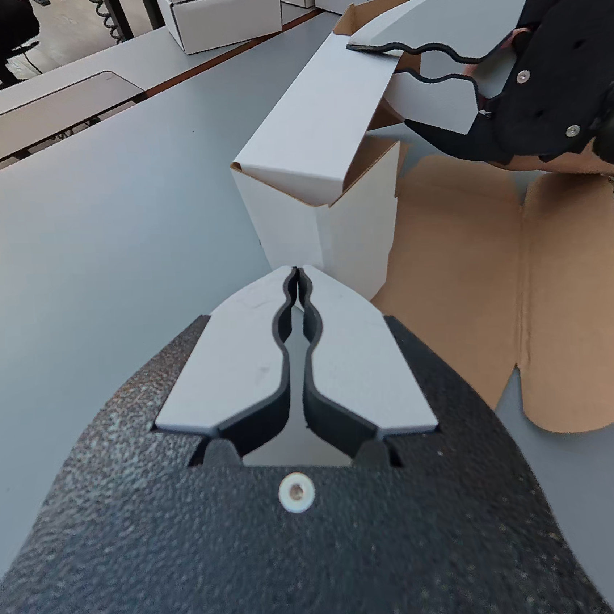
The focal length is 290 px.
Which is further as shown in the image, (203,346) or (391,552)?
(203,346)

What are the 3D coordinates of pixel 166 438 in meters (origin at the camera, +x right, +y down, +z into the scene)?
(-0.030, 0.027, 0.062)

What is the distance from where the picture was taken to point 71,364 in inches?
7.41

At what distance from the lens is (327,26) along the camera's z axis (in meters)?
0.430

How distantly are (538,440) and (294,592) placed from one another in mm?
182

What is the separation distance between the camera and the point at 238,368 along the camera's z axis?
77 millimetres

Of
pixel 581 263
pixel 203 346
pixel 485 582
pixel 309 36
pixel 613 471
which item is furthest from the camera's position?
pixel 309 36

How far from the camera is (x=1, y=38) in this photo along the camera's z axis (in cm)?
115.4

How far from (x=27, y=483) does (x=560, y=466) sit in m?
0.283

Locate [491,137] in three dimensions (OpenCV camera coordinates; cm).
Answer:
(11.5, -10.7, 18.2)

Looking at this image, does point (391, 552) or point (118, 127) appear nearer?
point (391, 552)

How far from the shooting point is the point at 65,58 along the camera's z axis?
6.362 ft

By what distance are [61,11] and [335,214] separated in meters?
4.011

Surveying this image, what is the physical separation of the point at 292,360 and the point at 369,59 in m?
0.191

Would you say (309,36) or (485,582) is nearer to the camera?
(485,582)

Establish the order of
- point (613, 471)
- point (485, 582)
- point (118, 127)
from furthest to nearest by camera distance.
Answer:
point (118, 127), point (613, 471), point (485, 582)

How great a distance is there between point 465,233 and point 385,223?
0.113 meters

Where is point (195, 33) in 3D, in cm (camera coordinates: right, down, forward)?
(-15.6, -38.0, 38.0)

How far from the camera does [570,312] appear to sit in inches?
7.00

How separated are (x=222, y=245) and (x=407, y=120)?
0.161 metres

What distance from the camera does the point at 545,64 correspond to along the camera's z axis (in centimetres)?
15.2

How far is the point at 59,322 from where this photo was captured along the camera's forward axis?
0.663 feet

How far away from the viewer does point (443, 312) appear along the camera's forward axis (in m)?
0.203
